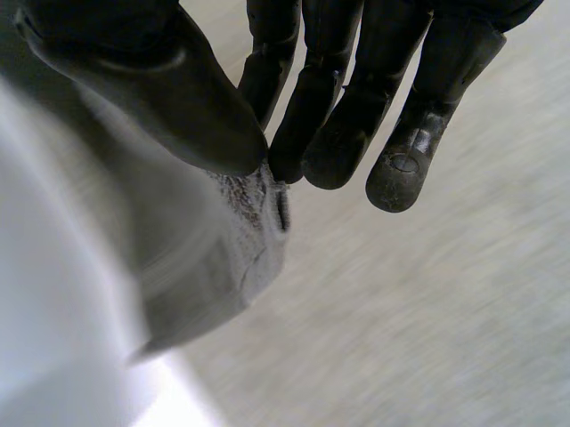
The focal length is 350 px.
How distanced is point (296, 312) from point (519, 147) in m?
0.45

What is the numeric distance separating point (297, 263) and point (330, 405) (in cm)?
23.5

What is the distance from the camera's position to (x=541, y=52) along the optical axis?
569 millimetres

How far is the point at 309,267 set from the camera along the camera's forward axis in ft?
1.92

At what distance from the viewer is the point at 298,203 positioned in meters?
0.59

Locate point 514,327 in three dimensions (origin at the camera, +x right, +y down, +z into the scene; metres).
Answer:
(0.366, 0.185, 0.547)

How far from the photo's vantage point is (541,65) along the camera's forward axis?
1.865 ft

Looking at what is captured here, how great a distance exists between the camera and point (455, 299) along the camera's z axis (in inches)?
21.97

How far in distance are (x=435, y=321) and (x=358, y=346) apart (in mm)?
130

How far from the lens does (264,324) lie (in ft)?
1.92

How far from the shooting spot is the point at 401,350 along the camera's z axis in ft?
1.84

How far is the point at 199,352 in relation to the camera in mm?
592

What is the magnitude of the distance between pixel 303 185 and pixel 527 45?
435mm

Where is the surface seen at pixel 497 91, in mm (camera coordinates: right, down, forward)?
(356, -197, 573)

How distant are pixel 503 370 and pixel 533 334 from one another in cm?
7.3

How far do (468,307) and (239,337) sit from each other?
1.233ft

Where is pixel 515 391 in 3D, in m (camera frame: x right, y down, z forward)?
(0.363, 0.282, 0.540)

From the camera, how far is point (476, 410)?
54.2 centimetres
